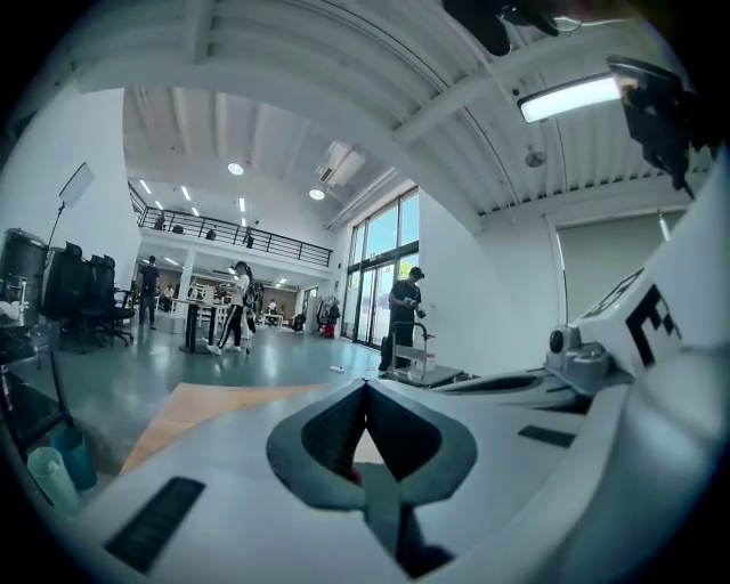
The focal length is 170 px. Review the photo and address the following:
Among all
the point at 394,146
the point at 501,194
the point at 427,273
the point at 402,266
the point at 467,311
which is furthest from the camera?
the point at 402,266

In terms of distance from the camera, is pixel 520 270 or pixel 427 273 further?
pixel 427 273

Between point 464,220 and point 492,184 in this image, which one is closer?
point 492,184

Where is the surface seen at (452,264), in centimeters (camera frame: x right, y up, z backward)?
(157.4, 52.7, -283.4)

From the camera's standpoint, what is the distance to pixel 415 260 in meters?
3.916

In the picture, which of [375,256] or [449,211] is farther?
[375,256]

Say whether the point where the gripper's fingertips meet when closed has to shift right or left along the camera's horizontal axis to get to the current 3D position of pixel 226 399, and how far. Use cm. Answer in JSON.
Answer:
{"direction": "left", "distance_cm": 55.6}

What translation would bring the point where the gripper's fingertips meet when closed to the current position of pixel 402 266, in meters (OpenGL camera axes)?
(0.964, 0.745, -4.137)

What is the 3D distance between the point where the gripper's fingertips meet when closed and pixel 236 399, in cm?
77.6

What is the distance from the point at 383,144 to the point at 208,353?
145.09 inches

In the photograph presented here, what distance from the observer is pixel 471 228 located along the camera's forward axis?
7.740ft

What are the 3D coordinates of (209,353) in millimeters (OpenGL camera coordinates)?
(-2504, -966, -2159)

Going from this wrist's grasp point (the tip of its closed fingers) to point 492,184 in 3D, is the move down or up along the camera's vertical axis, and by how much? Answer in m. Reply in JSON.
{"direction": "up", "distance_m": 1.449}

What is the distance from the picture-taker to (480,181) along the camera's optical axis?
1.688m

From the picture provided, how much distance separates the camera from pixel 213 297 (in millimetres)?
2213

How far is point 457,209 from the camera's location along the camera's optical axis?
2.011 m

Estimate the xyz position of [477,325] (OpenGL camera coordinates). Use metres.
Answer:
(1.759, -0.495, -2.358)

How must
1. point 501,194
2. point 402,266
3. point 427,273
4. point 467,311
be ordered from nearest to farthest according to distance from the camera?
1. point 501,194
2. point 467,311
3. point 427,273
4. point 402,266

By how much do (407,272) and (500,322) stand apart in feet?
7.788

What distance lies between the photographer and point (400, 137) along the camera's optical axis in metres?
1.237

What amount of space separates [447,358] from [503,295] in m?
1.356

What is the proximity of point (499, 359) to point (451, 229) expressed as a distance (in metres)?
2.335

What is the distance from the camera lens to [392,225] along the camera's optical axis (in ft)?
15.430

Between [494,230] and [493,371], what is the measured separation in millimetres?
2140

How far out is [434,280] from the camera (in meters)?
3.107

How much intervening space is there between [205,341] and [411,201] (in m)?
5.717

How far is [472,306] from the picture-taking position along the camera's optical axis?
2.460 meters
